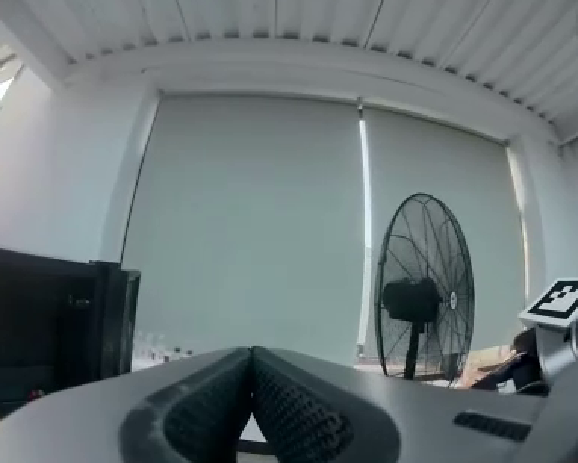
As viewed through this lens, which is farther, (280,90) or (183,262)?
(280,90)

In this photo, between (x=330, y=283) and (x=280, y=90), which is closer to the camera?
(x=330, y=283)

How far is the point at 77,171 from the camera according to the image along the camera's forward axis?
141.0cm

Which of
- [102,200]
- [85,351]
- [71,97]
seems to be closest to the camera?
[85,351]

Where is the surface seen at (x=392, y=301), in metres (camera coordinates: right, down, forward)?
(0.463, 0.305, 0.969)

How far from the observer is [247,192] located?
1.777m

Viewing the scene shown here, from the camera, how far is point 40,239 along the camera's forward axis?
124.2cm

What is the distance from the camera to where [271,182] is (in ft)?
5.959

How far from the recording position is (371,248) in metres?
1.749

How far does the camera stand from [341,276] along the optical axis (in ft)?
5.594

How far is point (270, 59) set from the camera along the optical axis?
1.734 m

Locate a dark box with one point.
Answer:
(17, 336)

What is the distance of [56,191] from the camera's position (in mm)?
1350

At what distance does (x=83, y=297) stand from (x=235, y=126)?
1.837m

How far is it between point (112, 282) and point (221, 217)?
1.254 metres

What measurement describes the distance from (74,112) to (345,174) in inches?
105.57

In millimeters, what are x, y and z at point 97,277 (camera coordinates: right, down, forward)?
(-506, 123, 476)

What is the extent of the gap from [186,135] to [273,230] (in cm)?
117.6
